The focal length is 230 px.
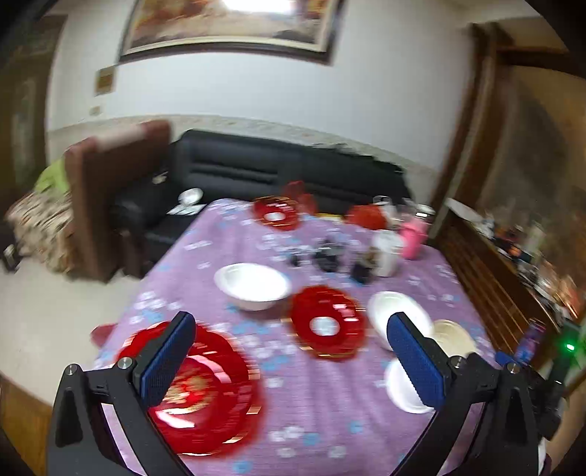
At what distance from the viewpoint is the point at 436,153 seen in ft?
5.391

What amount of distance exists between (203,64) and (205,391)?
6.524 feet

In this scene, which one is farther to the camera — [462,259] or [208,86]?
[208,86]

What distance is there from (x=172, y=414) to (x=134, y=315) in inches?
7.83

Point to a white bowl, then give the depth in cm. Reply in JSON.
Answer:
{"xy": [254, 286], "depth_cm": 45.5}

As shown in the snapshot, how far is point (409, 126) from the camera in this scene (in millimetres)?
1548

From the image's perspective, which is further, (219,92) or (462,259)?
(219,92)

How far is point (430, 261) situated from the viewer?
73.0 cm

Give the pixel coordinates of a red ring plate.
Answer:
[328,326]

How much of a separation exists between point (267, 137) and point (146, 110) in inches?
45.54

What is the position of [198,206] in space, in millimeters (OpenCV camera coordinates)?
(-632, -214, 1420)

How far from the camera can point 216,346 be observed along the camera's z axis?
29.0 cm

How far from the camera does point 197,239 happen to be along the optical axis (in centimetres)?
55.3

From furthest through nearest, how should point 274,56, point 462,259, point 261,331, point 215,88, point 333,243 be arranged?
point 215,88, point 274,56, point 462,259, point 333,243, point 261,331

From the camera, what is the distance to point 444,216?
4.746ft

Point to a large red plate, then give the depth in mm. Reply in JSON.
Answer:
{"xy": [215, 396], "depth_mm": 236}

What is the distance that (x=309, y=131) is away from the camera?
161.6 cm

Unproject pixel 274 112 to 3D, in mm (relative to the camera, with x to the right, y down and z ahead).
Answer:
(-142, -963, 1541)

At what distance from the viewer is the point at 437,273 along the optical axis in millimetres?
664

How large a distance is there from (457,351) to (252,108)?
72.33 inches
